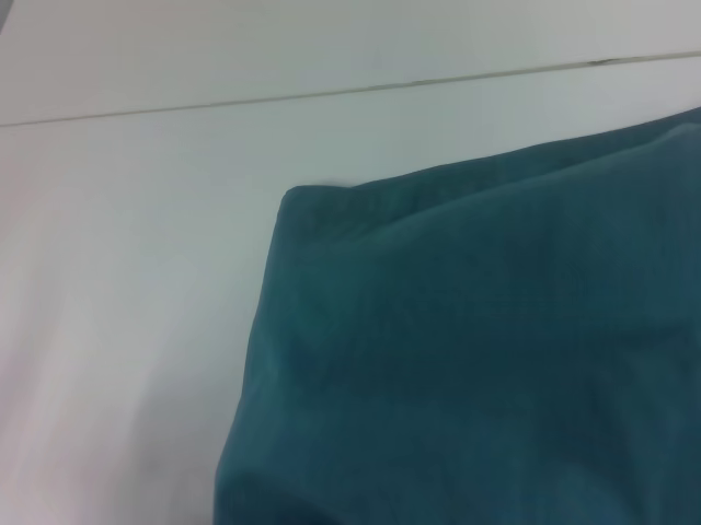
Input: Depth of the spot at pixel <153, 124> from the viewer?
Output: roughly 55.2 centimetres
Input: How far is the spot at pixel <65, 214> from where the picture was taken?
Output: roughly 57.0 centimetres
Input: Tell me the distance from the camera to the spot at pixel <167, 83>.
Output: roughly 56.1 centimetres
